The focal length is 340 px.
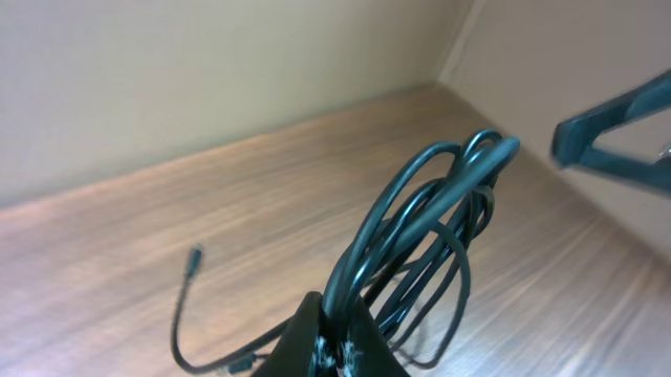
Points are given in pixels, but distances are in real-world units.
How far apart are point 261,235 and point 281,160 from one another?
0.171 metres

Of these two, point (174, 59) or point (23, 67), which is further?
point (174, 59)

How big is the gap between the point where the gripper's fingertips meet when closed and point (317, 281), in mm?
428

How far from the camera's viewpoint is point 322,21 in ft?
1.988

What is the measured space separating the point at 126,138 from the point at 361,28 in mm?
472

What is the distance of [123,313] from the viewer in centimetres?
43.4

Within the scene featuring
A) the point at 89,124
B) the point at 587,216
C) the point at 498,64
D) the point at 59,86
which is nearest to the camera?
the point at 59,86

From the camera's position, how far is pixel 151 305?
1.464 ft

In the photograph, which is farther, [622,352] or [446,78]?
[446,78]

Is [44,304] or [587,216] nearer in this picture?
[44,304]

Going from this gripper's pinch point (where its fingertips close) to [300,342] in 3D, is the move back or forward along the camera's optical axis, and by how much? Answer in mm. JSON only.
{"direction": "back", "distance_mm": 31}

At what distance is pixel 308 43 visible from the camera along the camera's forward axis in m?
0.625

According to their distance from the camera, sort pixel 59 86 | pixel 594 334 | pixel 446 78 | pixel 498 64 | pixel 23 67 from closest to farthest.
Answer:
pixel 23 67, pixel 59 86, pixel 594 334, pixel 498 64, pixel 446 78

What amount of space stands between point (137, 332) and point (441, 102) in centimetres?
82.2

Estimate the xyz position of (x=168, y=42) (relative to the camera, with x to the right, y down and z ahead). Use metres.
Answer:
(-0.239, -0.209, 0.480)

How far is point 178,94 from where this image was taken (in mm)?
546

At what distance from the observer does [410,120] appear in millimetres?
818

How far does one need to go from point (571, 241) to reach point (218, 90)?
2.352 feet

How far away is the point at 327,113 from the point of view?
77.9 centimetres

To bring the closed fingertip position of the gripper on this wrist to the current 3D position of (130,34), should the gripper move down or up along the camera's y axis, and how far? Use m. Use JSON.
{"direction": "up", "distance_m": 0.239}

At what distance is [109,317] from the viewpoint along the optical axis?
42.8 cm

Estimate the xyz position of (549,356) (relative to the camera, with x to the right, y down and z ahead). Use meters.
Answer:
(0.315, 0.247, 0.496)

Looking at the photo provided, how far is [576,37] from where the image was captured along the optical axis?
26.47 inches

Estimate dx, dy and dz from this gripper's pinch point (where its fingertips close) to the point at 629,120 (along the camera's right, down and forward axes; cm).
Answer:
(11.3, -6.0, 3.3)

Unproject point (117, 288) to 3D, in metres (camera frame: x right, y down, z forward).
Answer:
(-0.294, 0.134, 0.453)

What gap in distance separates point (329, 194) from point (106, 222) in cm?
35.7

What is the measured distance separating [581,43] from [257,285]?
0.762m
